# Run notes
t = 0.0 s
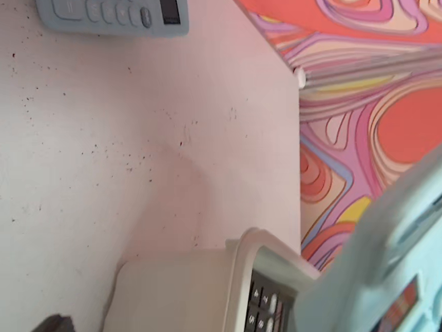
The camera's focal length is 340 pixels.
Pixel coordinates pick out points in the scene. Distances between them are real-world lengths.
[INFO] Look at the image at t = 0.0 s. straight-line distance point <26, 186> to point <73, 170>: 3.8 cm
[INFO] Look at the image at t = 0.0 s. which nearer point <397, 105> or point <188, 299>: point <188, 299>
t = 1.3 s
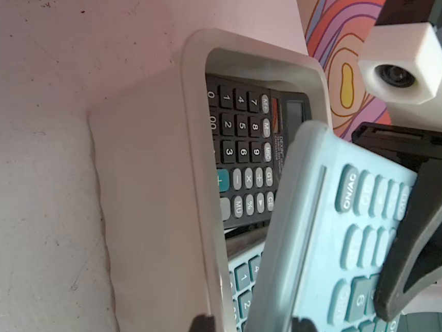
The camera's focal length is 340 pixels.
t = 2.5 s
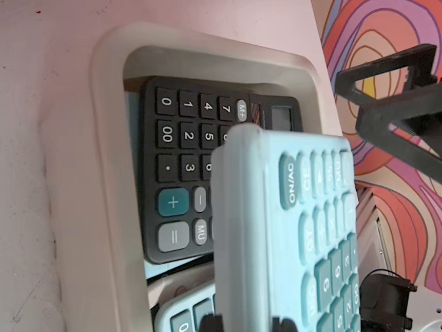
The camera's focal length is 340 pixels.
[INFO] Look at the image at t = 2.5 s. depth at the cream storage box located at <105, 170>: 17.1 cm
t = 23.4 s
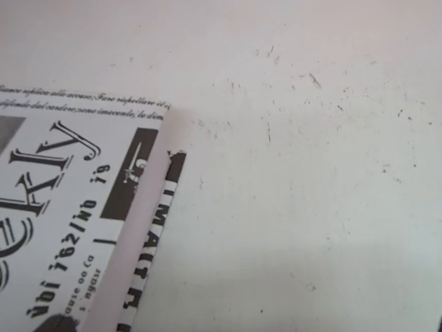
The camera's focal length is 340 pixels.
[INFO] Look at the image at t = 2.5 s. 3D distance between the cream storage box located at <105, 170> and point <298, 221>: 10.2 cm
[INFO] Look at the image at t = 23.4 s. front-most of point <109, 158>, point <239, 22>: point <109, 158>
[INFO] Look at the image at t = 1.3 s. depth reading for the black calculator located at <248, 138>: 30.5 cm
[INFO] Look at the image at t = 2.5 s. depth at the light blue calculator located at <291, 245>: 10.0 cm
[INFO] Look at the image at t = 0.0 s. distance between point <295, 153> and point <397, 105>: 26.7 cm
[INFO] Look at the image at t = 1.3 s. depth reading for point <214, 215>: 20.8 cm
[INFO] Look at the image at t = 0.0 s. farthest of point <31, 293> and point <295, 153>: point <295, 153>
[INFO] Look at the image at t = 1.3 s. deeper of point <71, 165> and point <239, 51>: point <71, 165>
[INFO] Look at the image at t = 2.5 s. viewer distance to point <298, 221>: 10.6 cm
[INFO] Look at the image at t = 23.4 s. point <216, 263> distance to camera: 17.3 cm
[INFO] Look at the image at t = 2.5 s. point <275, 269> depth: 8.7 cm
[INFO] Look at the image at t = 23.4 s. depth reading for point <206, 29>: 28.3 cm
